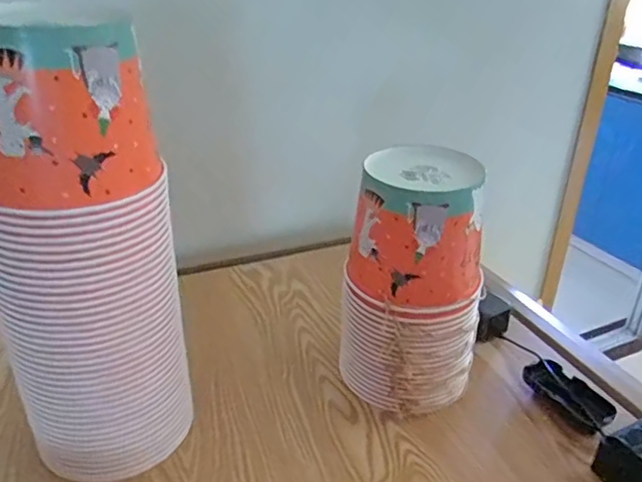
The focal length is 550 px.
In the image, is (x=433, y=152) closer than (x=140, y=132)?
No

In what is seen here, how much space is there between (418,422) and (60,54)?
51.3cm

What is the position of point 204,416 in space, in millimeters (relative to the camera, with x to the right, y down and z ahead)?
(-134, 202, 635)

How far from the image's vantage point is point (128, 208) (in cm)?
45.8

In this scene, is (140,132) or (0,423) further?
(0,423)

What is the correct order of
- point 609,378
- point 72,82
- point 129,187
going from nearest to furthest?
point 72,82 < point 129,187 < point 609,378

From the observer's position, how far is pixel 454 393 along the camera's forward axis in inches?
25.52

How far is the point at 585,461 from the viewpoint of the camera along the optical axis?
1.932 feet

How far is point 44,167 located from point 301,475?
15.15 inches

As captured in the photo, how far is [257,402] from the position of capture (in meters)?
0.660

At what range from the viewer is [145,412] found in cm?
54.3

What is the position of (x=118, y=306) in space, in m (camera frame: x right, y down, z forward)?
(-0.178, 0.057, 0.486)

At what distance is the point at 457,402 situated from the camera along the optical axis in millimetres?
656

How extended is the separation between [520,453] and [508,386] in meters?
0.102

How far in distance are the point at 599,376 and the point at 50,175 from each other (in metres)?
0.688

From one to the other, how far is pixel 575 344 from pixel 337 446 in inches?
15.50

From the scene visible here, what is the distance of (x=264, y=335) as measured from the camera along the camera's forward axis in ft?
2.525

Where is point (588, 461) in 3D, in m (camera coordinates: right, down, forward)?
(0.290, 0.239, 0.587)

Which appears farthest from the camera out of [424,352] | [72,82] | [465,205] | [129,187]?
[424,352]

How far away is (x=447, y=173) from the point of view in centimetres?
58.4

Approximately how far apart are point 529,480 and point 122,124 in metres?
0.528

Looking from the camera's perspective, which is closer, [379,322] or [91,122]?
[91,122]

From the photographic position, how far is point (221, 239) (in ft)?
3.656
